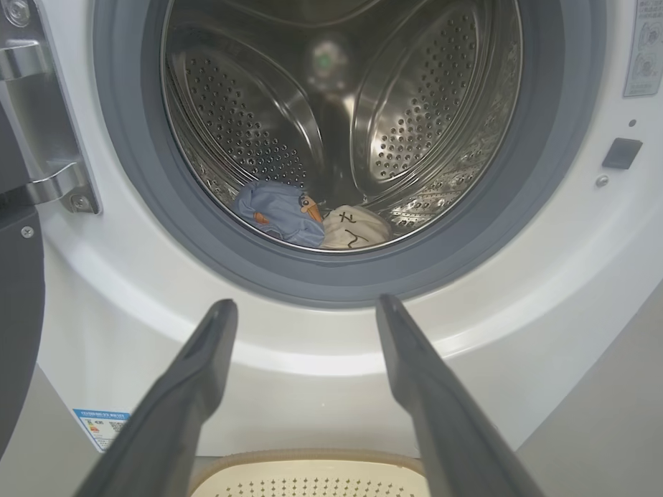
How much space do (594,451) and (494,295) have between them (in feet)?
1.341

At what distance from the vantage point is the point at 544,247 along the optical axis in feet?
0.973

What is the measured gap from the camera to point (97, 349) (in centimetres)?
31.7

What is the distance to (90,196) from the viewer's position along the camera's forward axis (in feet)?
0.777

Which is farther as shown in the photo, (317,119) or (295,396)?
(317,119)

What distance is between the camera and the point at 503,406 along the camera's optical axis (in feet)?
1.341

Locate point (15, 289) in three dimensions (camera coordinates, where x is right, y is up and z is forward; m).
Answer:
(-0.188, -0.025, 0.195)

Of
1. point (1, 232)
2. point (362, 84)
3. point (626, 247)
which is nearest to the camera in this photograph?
point (1, 232)

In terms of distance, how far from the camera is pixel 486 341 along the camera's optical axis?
33.8 centimetres

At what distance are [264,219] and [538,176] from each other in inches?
10.87

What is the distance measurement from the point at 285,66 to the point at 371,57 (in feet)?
0.413

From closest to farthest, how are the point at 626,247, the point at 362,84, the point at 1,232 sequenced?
the point at 1,232 < the point at 626,247 < the point at 362,84

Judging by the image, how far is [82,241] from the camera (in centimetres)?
25.9

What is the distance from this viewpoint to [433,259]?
312 mm

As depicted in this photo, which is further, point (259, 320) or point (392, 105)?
point (392, 105)

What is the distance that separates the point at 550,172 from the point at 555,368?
8.95 inches

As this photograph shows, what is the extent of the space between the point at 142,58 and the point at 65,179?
9.4cm

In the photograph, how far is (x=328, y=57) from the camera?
19.83 inches

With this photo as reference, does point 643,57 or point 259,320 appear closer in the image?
point 643,57

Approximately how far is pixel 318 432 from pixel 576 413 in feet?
1.457

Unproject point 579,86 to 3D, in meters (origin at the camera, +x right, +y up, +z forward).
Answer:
(0.155, 0.102, 0.218)

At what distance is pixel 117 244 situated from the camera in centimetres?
26.5

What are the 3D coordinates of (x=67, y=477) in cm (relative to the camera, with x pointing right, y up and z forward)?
(-33.6, -29.4, 41.9)
